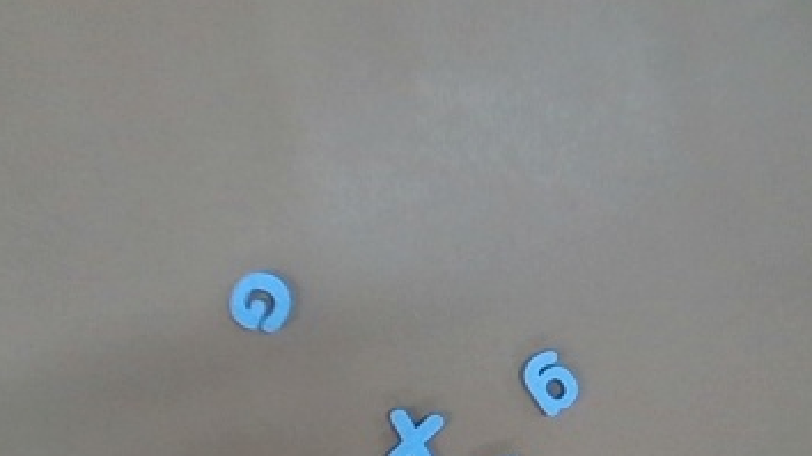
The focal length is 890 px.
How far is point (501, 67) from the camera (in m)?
0.488
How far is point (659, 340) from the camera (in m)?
0.498
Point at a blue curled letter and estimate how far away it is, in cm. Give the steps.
Pixel: (260, 303)
Opposite edges: (230, 302), (292, 302)
Span in the image = 292 - 230 = 62 px
Physical span ~ 3.4 cm
Distance = focal length * physical span / span in the image = 890 * 3.4 / 62 = 48.8 cm
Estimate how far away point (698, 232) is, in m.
0.494
